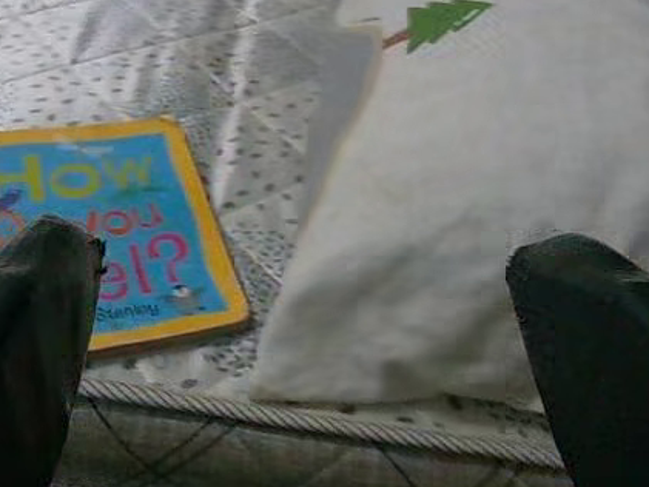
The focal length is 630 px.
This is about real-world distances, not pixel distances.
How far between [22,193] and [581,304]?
0.374 metres

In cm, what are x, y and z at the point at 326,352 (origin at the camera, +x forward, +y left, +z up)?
(31.4, -0.1, -5.4)

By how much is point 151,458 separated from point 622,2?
32.5 cm

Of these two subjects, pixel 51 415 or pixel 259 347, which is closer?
pixel 51 415

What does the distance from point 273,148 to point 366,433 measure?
23.5 cm

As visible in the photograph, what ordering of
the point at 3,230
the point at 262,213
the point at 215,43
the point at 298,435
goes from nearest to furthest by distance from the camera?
1. the point at 298,435
2. the point at 3,230
3. the point at 262,213
4. the point at 215,43

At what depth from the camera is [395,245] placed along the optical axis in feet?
0.982

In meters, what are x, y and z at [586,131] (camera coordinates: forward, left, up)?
(0.284, -0.114, 0.049)

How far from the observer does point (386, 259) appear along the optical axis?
0.986 feet

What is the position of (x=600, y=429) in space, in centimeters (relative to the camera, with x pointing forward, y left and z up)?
(8.2, -3.4, -2.3)

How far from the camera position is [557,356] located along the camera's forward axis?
0.092m

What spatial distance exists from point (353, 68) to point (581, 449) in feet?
1.074

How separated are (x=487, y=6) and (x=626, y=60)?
0.257 ft

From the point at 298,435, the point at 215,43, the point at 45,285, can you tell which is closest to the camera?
the point at 45,285

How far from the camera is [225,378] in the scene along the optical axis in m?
0.330

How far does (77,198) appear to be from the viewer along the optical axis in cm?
38.7

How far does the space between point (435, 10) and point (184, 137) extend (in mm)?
196

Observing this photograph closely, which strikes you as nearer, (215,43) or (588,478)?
(588,478)

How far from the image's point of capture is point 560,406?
0.092 metres

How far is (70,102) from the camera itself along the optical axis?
0.464 metres

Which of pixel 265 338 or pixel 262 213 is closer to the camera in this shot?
pixel 265 338

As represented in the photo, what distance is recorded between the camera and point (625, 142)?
0.279m

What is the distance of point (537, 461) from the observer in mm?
320
